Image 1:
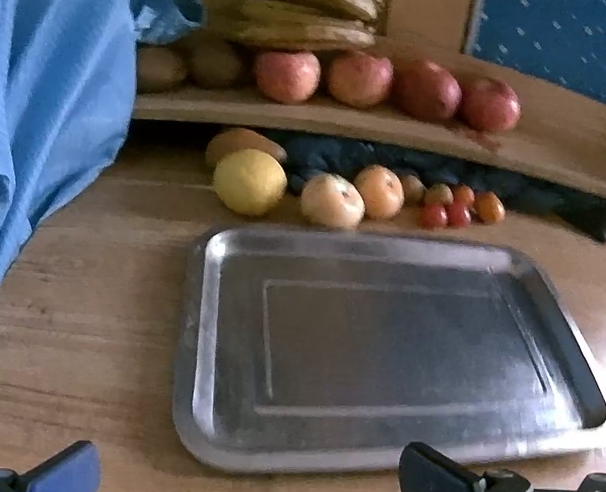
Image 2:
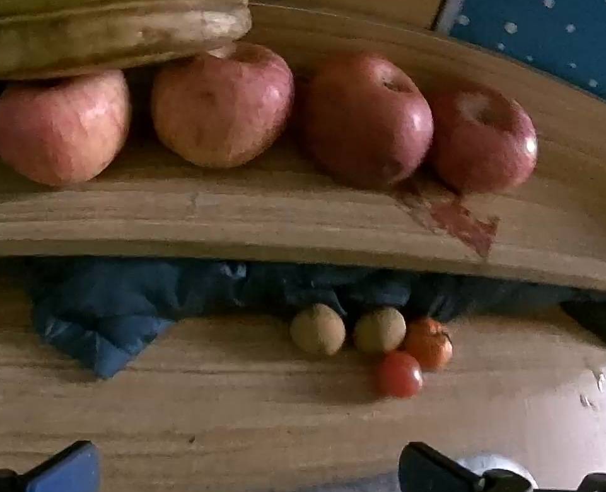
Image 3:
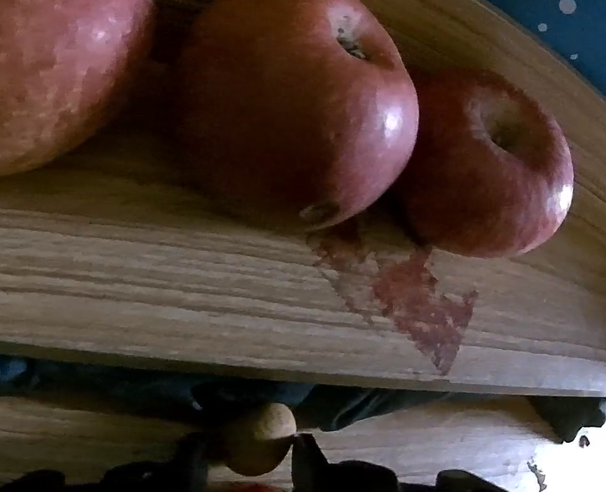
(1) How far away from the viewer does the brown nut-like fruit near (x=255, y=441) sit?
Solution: 139 millimeters
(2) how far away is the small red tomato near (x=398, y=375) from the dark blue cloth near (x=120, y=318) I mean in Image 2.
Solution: 145 millimeters
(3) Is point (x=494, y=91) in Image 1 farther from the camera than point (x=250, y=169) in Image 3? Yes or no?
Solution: yes
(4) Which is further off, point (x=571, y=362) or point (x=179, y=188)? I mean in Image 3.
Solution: point (x=571, y=362)
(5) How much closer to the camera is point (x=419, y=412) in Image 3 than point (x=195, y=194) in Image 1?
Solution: 218 millimeters
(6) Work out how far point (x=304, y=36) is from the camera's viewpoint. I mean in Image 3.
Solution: 96 millimeters
